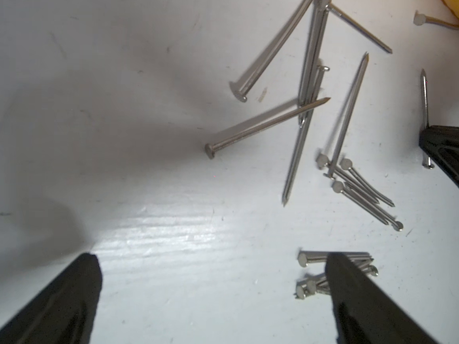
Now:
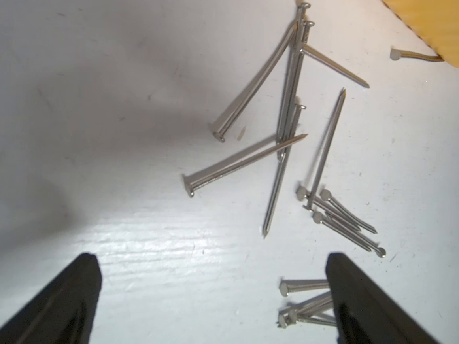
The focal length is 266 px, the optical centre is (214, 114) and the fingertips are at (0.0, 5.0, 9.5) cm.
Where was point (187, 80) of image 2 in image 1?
[208, 33]
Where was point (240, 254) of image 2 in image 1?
[259, 222]
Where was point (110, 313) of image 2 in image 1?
[128, 279]
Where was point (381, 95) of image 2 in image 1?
[403, 62]
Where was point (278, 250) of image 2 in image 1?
[297, 219]
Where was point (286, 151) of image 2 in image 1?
[308, 116]
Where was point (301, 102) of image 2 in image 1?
[324, 63]
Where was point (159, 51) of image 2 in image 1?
[178, 0]
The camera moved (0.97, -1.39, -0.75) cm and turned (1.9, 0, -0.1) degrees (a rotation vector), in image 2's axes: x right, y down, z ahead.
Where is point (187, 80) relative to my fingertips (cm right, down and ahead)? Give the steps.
In image 1: (208, 33)
Lens distortion: small
Without the rotation = (208, 33) rotated by (-1.9, 0, 0.1) degrees = (208, 43)
Shift in y = 43 − 80 = -37 px
Pixels from centre = 43 − 114 = -71 px
Depth = (focal length × move down − pixels from centre × move ahead) ÷ shift = (266 × (-1.39) − (-71) × (-0.75)) ÷ (-37) = (-369.74 − 53.25) ÷ (-37) = -422.99 ÷ (-37) = 11.4 cm
Right of the camera = (x − centre x) × depth ÷ focal length = (187 − 214) × 11.4 ÷ 266 = -1.2 cm
Down from the camera = (y − centre y) × depth ÷ focal length = (80 − 114) × 11.4 ÷ 266 = -1.5 cm
Offset = (right, down, depth) − fingertips = (-1.2, -1.5, 11.4) − (0.0, 5.0, 9.5) = (-1.2, -6.5, 1.9) cm
Between the fingers? no
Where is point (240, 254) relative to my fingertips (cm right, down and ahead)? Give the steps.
In image 1: (259, 222)
Lens distortion: small, but non-square pixels can throw off triangulation
Depth by eye ≈ 14.8 cm
Right of the camera ≈ 1.4 cm
Down from the camera ≈ 7.3 cm
Offset = (right, down, depth) − fingertips = (1.4, 7.3, 14.8) − (0.0, 5.0, 9.5) = (1.4, 2.3, 5.3) cm
Between the fingers? no
